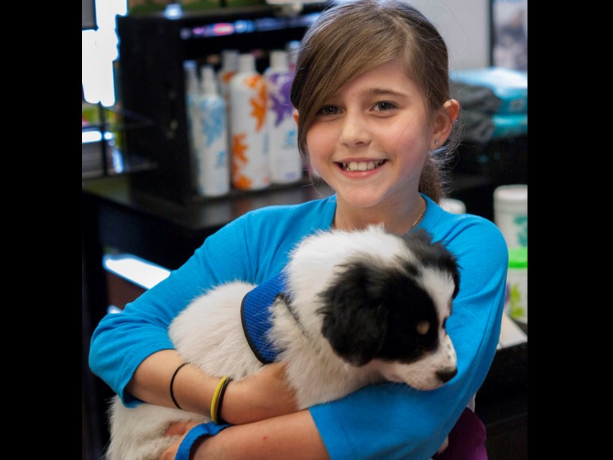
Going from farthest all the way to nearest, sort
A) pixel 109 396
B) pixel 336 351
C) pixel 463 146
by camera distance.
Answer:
pixel 463 146 → pixel 109 396 → pixel 336 351

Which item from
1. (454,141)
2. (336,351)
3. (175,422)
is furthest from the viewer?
(454,141)

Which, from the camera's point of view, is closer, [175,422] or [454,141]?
[175,422]

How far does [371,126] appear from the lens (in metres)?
1.22

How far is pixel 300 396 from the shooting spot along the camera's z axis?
111 centimetres

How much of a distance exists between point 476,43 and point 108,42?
61.3 inches

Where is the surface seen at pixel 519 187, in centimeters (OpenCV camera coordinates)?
(72, -14, 257)

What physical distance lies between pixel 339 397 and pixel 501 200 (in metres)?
1.56

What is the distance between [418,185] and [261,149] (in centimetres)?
107

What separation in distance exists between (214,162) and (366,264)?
138cm

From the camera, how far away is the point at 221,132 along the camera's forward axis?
233 centimetres

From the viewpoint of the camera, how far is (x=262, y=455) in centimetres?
108

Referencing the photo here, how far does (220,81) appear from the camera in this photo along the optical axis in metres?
2.38

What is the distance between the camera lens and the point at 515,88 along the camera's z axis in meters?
2.82

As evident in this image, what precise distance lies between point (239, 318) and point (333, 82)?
1.36 feet

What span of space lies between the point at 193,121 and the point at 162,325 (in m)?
1.10

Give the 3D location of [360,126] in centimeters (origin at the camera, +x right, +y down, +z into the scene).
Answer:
(9, -17, 122)

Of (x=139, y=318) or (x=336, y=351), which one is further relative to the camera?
(x=139, y=318)

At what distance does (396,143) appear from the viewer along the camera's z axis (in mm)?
1213

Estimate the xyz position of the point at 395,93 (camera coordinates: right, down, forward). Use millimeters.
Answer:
(145, -222, 1235)

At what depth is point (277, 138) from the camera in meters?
2.46

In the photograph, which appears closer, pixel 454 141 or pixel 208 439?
pixel 208 439

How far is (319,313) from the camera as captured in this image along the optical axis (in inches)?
40.8
